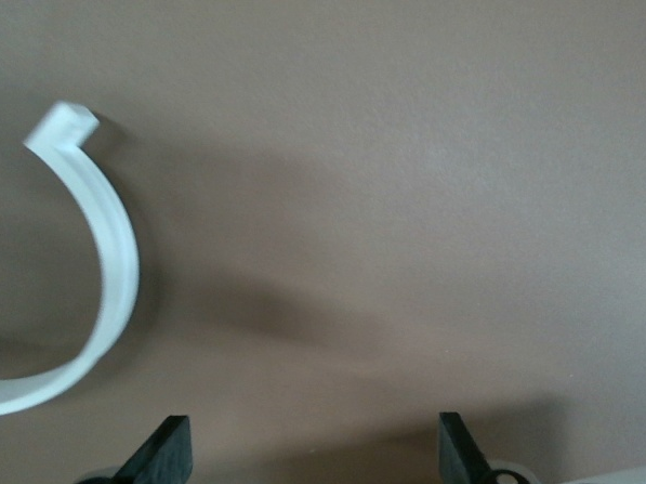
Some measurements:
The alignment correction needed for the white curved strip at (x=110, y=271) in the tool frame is 4.1 in to the left and 2.2 in up.
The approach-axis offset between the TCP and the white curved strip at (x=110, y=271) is 1.8 in.
